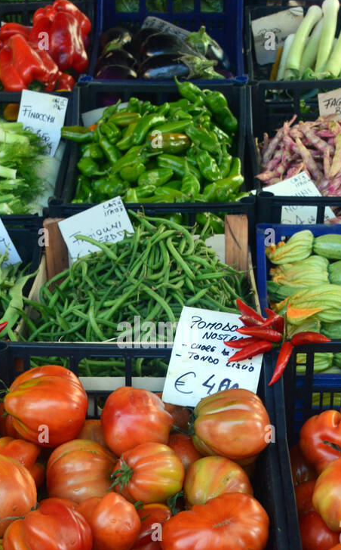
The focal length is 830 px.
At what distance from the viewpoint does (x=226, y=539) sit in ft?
5.33

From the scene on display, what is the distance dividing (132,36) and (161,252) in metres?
2.32

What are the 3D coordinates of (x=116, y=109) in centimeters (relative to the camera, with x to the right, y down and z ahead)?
(-25, -75, 390)

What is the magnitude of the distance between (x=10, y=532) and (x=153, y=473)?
0.36 m

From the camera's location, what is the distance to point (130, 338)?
7.89 feet

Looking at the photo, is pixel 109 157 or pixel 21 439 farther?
pixel 109 157

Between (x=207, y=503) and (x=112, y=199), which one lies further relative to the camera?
(x=112, y=199)

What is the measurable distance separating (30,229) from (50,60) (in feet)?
4.84

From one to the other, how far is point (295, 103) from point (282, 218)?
109 cm

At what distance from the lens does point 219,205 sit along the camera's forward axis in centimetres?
313

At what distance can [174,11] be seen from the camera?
496 centimetres

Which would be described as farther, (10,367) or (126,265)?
(126,265)

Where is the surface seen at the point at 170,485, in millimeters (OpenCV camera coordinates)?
(-1, 471, 1824)

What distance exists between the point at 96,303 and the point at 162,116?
1404 mm

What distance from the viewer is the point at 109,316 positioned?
8.34 feet

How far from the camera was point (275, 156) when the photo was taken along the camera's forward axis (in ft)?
12.8

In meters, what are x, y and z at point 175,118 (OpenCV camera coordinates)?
(0.02, -0.68, 3.74)

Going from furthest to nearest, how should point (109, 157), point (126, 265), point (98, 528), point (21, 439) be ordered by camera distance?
point (109, 157)
point (126, 265)
point (21, 439)
point (98, 528)

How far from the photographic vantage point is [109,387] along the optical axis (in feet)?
7.36

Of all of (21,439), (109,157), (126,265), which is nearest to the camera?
(21,439)

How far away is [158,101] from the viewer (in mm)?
4091

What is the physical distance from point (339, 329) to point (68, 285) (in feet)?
3.02

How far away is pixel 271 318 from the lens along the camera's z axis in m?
2.16
